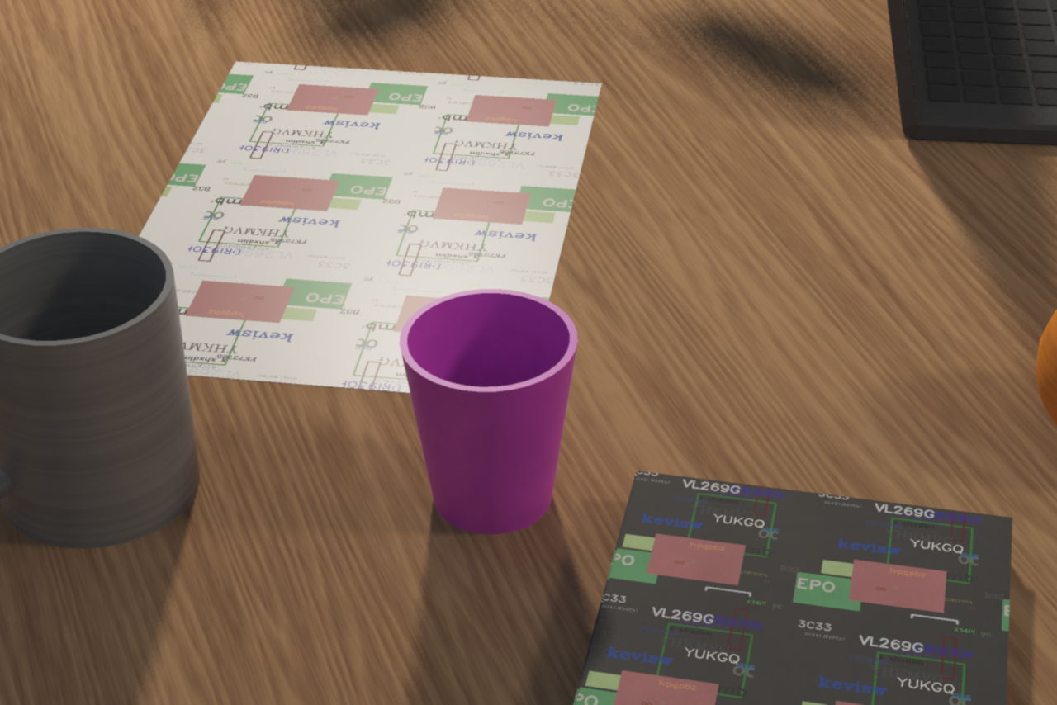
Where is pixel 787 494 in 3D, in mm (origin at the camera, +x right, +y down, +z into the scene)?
(104, 57, 832)

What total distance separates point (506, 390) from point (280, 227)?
283mm

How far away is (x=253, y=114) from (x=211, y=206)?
9.6 centimetres

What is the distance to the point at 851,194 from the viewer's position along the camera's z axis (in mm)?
1053

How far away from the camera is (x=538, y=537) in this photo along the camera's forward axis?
83.8 centimetres

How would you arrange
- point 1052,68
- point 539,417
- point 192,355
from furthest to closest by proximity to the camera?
point 1052,68
point 192,355
point 539,417

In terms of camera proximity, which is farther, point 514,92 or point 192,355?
point 514,92

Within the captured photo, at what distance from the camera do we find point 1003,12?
46.79 inches

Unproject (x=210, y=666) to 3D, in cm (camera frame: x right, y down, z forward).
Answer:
(-12.0, 11.9, 78.0)

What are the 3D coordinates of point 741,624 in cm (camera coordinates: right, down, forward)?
(7.9, 10.2, 77.1)

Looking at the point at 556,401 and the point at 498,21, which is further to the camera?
the point at 498,21

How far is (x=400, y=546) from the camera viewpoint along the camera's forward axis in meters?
0.835

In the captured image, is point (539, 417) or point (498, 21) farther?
point (498, 21)

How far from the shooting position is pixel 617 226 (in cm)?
103.0

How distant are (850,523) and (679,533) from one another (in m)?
0.068

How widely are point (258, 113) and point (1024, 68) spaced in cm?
42.1

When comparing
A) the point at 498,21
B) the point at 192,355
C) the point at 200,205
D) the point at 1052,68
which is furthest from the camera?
the point at 498,21

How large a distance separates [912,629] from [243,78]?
559 millimetres

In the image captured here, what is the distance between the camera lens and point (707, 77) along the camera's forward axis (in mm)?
1156

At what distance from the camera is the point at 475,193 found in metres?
1.057

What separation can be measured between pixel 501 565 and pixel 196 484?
5.40 inches

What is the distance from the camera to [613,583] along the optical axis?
0.790 metres

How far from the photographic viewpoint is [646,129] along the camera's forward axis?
110.9cm
